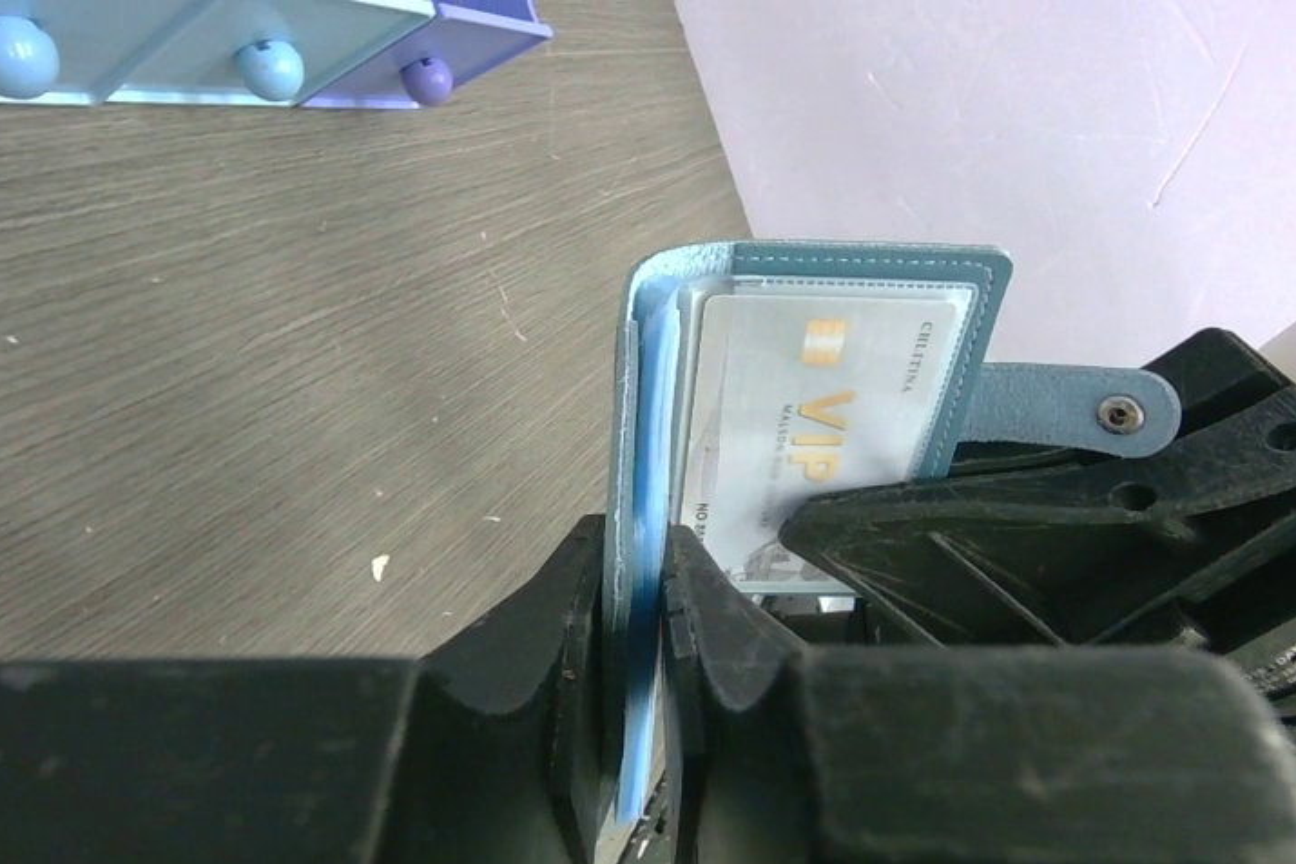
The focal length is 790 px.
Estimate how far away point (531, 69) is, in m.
0.44
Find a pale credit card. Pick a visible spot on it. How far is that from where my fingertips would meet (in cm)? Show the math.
Where the fingertips would meet: pixel (628, 533), depth ~ 14.9 cm
Pale credit card: pixel (823, 366), depth ~ 17.0 cm
Forward = object depth - fingertip depth = 17.0 - 14.9 = 2.1 cm
Right of the fingertips ~ 4.2 cm
Down from the fingertips ~ -3.4 cm
Distance = sqrt(forward**2 + right**2 + down**2) = sqrt(2.1**2 + 4.2**2 + (-3.4)**2) = 5.8 cm
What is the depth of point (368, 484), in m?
0.29
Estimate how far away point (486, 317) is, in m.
0.37
